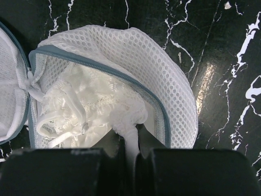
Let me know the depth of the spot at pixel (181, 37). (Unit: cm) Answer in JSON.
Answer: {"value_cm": 16.3}
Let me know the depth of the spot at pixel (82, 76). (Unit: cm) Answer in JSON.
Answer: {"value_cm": 14.2}
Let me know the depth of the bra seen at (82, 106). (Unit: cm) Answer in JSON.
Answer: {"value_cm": 13.7}
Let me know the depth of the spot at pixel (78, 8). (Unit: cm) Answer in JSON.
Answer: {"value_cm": 15.2}
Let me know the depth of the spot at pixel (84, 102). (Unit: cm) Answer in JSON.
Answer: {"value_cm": 14.0}
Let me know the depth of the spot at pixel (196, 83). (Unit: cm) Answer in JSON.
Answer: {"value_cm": 18.0}
